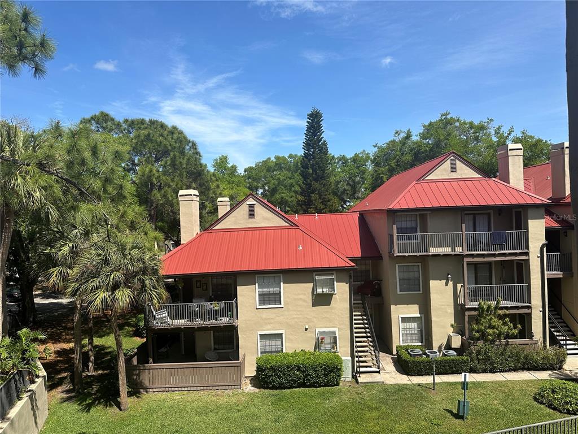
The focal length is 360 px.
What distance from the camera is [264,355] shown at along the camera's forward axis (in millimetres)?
16562

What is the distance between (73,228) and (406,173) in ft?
66.0

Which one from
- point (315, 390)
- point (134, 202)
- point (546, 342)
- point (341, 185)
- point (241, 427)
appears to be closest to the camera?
point (241, 427)

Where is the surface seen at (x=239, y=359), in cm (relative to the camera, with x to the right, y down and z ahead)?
(-232, 671, 1683)

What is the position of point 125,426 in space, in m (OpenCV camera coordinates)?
(-5.80, 7.43, 12.70)

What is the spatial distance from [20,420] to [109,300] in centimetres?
416

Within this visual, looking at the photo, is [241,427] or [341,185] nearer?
[241,427]

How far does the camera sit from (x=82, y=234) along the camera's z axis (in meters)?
14.8

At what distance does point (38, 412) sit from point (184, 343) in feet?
23.8

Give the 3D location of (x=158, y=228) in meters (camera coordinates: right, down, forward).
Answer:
(-11.53, 1.03, 31.70)

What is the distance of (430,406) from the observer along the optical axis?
13445 mm

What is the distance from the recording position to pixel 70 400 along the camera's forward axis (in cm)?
1463

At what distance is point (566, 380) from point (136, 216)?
2097cm

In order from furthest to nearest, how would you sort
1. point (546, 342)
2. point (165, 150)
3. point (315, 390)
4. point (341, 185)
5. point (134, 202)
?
point (341, 185)
point (165, 150)
point (134, 202)
point (546, 342)
point (315, 390)

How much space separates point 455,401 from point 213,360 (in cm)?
1068

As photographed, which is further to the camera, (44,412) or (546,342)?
(546,342)

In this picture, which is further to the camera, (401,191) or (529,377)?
(401,191)

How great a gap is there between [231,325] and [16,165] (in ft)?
34.7

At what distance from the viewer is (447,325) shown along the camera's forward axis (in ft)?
59.6

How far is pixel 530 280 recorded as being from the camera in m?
18.0

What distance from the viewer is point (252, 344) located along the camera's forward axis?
55.7 ft

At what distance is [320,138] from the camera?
5809 cm

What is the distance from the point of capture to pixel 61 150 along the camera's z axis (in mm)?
14438
